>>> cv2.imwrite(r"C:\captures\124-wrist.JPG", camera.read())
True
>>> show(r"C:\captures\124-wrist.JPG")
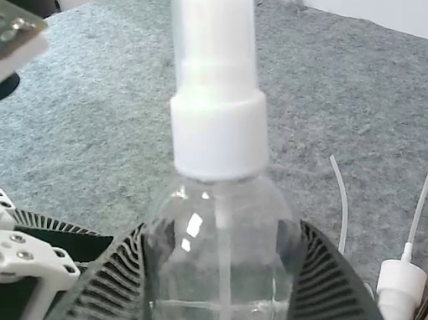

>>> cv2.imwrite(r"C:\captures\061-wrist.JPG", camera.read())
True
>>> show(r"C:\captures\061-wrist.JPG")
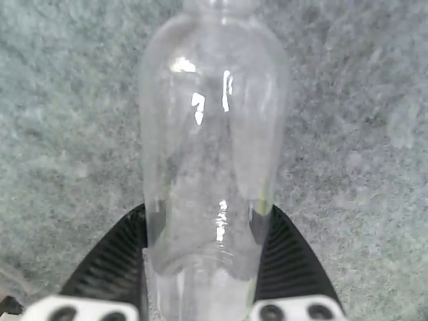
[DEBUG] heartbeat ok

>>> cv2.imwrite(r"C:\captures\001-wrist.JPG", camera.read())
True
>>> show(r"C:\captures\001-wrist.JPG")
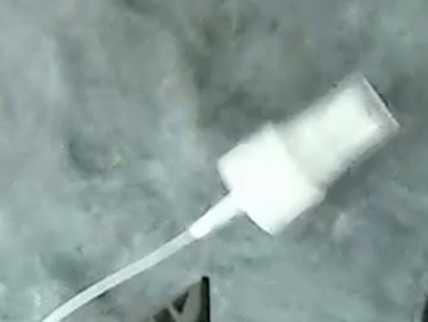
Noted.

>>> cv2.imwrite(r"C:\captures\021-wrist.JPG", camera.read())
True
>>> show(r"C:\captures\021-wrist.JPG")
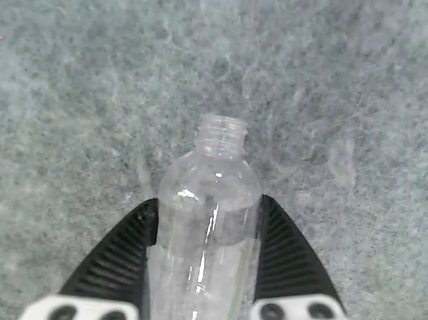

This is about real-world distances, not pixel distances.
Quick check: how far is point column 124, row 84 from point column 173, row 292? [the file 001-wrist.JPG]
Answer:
57 mm
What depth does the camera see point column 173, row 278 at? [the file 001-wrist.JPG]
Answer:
196 mm
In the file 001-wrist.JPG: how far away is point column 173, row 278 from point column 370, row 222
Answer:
56 mm
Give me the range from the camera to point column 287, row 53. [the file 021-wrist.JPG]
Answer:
130 mm
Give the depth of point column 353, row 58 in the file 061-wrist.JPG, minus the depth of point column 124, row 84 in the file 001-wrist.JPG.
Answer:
-51 mm
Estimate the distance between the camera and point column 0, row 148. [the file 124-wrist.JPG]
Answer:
456 mm
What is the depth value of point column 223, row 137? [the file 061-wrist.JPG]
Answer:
132 mm
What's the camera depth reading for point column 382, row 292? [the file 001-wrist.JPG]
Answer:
179 mm
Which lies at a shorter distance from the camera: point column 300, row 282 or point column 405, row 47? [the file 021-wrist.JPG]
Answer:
point column 300, row 282
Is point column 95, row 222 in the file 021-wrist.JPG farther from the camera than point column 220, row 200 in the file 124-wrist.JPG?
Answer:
yes
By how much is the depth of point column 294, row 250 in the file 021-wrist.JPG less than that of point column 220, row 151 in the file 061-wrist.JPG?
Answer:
35 mm
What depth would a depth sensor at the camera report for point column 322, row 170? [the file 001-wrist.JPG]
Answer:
168 mm
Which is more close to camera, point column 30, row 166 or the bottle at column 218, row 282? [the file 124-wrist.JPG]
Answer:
the bottle at column 218, row 282
